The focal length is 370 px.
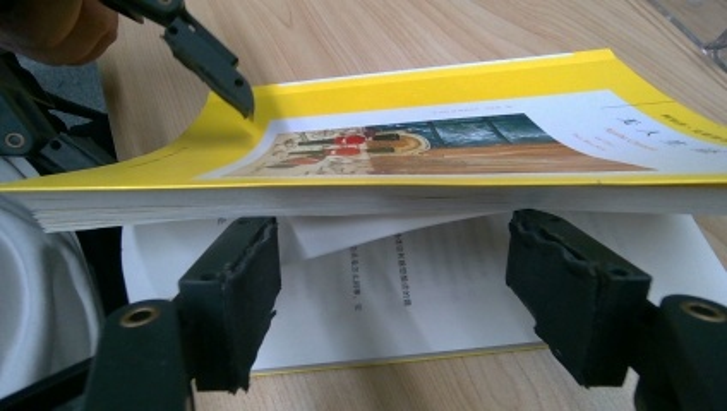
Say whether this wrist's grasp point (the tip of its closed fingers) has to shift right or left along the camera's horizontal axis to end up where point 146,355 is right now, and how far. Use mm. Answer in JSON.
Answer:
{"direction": "left", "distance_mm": 41}

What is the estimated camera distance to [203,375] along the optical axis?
0.227 feet

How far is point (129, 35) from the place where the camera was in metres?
0.254

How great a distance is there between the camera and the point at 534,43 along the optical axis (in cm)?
22.6

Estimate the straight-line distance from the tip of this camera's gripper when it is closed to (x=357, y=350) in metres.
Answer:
0.064

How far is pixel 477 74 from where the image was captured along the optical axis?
210 mm

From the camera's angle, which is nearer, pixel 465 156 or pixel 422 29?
pixel 465 156

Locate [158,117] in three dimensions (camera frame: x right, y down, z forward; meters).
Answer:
(-0.119, -0.051, 0.216)

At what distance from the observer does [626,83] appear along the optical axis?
0.183 meters

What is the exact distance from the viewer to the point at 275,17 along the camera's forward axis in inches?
10.14

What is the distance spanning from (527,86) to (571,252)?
0.143 metres

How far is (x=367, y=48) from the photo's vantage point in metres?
0.234

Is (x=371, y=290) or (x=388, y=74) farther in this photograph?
(x=388, y=74)

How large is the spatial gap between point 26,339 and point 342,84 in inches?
8.18

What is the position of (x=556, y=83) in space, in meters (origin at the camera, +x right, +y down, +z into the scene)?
(0.101, -0.064, 0.193)

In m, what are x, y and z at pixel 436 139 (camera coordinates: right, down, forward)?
(0.029, -0.026, 0.146)

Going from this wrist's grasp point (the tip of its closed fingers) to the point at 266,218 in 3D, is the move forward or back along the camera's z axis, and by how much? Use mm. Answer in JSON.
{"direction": "back", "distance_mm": 20}

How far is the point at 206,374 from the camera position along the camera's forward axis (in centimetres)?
6.9

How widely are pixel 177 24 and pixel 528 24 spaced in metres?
0.206

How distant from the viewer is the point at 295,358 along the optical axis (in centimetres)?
14.8

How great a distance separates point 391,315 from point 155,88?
0.197 metres

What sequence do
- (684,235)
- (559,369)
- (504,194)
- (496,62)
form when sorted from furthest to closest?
(496,62), (684,235), (559,369), (504,194)

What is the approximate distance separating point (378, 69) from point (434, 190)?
155 millimetres

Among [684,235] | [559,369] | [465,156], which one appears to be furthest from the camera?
[684,235]

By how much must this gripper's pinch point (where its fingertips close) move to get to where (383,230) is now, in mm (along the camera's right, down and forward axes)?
(-3, 0, -12)

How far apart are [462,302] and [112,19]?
211 mm
